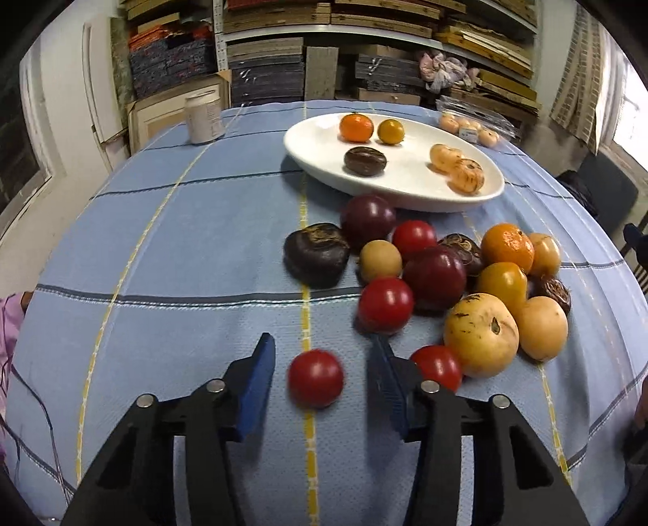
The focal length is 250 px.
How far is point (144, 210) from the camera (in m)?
0.217
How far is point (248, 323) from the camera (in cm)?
14.1
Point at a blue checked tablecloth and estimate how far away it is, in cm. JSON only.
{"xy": [182, 243], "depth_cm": 18.5}
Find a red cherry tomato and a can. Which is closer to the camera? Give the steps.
Red cherry tomato: at (315, 378), depth ≈ 10.2 cm
Can: at (203, 117), depth ≈ 30.8 cm
Compare the depths: 10.2 < 30.8
Closer to the camera: red cherry tomato
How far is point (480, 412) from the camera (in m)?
0.063
